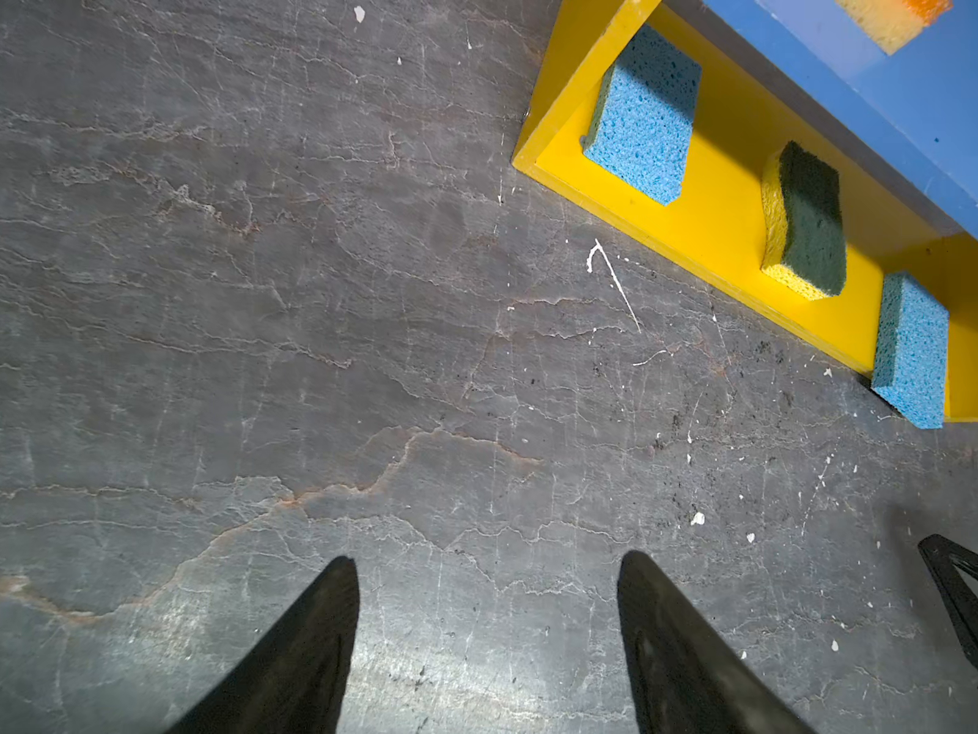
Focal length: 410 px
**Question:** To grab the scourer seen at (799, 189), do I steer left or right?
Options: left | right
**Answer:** right

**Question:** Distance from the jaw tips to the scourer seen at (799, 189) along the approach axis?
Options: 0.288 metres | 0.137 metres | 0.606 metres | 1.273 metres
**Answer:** 0.288 metres

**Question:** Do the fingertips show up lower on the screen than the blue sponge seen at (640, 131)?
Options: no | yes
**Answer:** yes

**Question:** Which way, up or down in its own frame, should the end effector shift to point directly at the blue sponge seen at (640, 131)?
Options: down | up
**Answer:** up

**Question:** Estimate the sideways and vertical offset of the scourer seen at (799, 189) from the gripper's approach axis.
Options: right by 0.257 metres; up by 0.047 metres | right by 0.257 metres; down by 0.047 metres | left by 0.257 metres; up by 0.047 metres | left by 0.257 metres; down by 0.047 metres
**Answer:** right by 0.257 metres; up by 0.047 metres

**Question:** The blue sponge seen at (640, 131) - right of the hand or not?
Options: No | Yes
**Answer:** Yes

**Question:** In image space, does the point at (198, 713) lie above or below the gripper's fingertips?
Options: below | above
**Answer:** below

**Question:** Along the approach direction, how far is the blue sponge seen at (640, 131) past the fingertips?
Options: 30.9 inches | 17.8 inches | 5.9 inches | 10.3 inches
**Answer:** 10.3 inches

